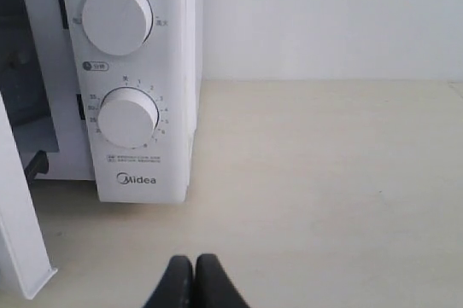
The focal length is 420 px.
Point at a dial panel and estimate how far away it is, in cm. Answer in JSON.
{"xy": [128, 118], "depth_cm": 32.3}
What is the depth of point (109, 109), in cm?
32.0
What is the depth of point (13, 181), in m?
0.261
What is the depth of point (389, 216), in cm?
40.5
